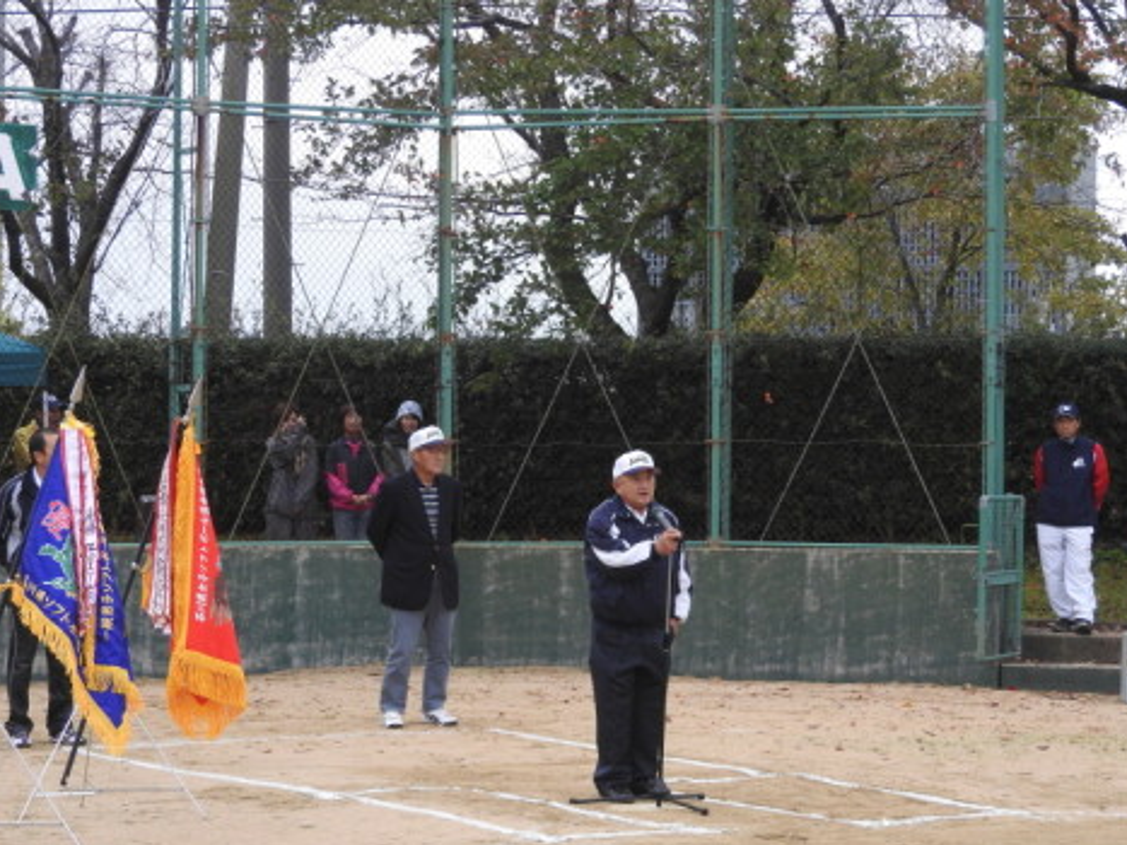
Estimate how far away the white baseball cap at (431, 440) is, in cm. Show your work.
Endpoints: (407, 447), (449, 437)
Real span ≈ 25.4 cm
Span in the image = √((449 − 407)² + (447 − 437)²) = 43 px
Focal length ≈ 3560 px
Distance = focal length × real span / span in the image = 3560 × 25.4 / 43 = 2102.9 cm
